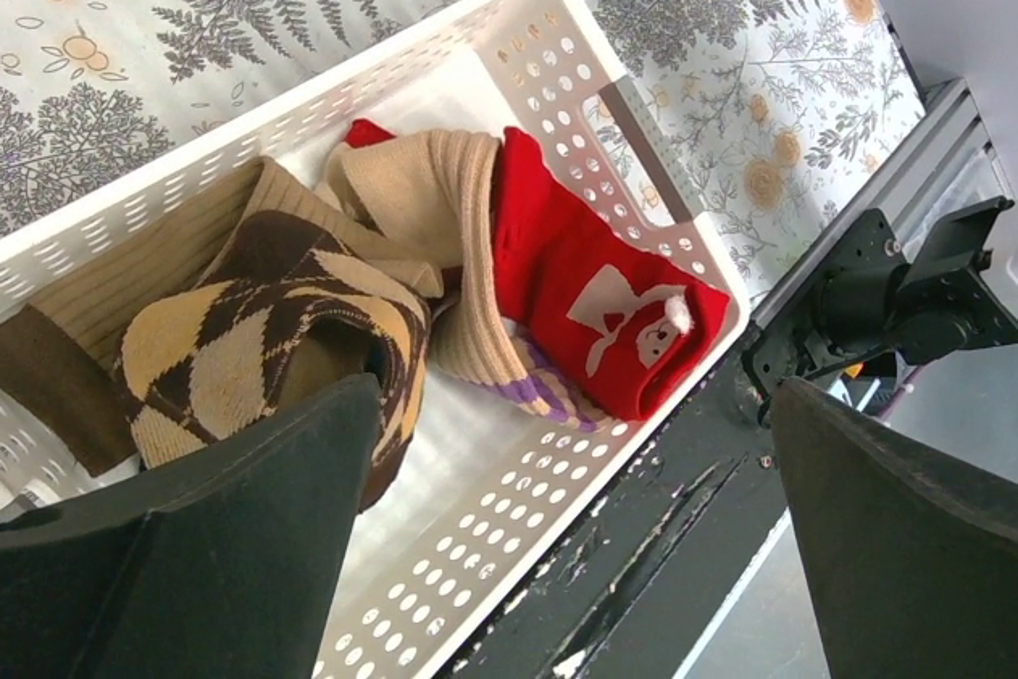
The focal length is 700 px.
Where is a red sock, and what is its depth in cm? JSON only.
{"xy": [623, 316], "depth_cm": 36.5}
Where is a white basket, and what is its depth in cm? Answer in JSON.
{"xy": [499, 65], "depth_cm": 37.9}
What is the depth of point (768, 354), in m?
0.486
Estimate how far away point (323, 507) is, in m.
0.117
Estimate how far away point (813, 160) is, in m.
0.545
